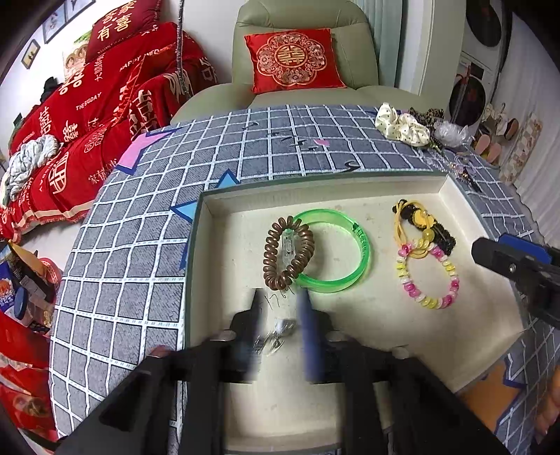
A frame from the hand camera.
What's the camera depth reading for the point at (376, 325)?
The camera is 14.5 centimeters from the point at (376, 325).

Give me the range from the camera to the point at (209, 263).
17.6 centimeters.

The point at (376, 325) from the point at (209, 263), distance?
Around 14.5 centimeters, point to point.

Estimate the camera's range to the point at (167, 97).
Depth: 60.4 centimeters.

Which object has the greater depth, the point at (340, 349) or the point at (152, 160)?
The point at (152, 160).

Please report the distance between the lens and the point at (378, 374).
6.1 centimeters.

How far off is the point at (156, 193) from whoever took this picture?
The point at (156, 193) sits about 24.8 centimeters away.

